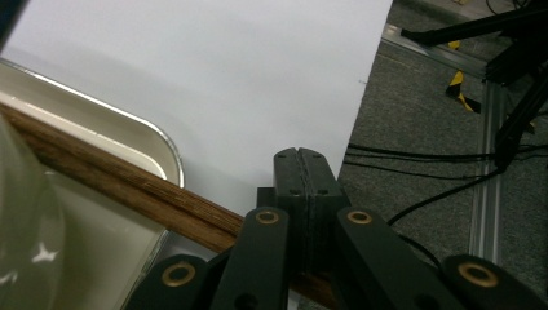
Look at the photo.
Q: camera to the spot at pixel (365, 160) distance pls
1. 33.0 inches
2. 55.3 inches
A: 1. 33.0 inches
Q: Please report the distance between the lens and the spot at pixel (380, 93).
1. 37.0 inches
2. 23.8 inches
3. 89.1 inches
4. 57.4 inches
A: 1. 37.0 inches
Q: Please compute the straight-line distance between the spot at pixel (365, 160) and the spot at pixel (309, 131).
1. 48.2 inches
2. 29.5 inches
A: 2. 29.5 inches
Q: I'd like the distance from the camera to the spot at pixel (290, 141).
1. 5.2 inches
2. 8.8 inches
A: 1. 5.2 inches
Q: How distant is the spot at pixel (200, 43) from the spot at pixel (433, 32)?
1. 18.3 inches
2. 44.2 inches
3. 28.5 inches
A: 2. 44.2 inches
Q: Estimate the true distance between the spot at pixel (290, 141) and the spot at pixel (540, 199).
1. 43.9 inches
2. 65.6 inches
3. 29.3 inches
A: 1. 43.9 inches
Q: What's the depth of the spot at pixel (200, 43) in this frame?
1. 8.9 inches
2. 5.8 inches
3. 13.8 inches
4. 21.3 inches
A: 2. 5.8 inches
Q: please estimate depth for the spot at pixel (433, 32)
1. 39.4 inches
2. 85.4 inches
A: 1. 39.4 inches
